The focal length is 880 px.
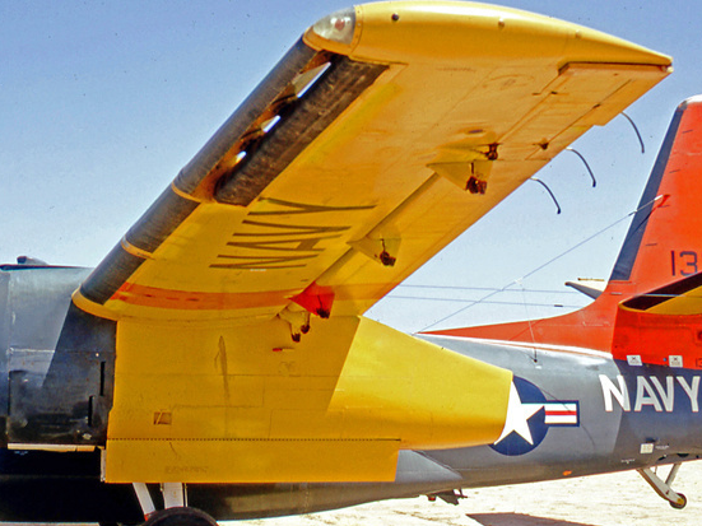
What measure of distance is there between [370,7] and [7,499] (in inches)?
276

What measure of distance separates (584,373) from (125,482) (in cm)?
534

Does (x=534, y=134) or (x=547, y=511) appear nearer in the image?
(x=534, y=134)

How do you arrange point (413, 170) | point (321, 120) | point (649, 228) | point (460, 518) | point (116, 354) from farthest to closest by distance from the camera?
1. point (460, 518)
2. point (649, 228)
3. point (116, 354)
4. point (413, 170)
5. point (321, 120)

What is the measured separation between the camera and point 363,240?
660 centimetres

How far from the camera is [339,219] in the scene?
6.11 meters

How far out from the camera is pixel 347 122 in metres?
4.68

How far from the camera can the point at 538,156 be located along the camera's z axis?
528cm

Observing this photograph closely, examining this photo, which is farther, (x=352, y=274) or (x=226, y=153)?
(x=352, y=274)

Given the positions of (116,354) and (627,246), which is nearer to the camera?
(116,354)

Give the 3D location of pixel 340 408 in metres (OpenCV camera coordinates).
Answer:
(-0.10, 1.37, 8.30)

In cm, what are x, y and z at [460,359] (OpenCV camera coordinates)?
(110, 98, 891)

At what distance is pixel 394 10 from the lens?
3.82 m

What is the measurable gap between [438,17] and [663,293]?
736cm

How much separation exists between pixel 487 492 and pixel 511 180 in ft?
42.4

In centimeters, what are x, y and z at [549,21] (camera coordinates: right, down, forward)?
(89, -109, 403)

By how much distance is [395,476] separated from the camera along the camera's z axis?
30.0ft

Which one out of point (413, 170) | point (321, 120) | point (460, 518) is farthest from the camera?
point (460, 518)

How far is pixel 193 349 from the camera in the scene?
791 centimetres

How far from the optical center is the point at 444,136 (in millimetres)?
4972

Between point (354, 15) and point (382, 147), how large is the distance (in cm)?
133

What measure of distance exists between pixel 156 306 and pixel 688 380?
648cm

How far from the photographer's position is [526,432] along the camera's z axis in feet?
32.7
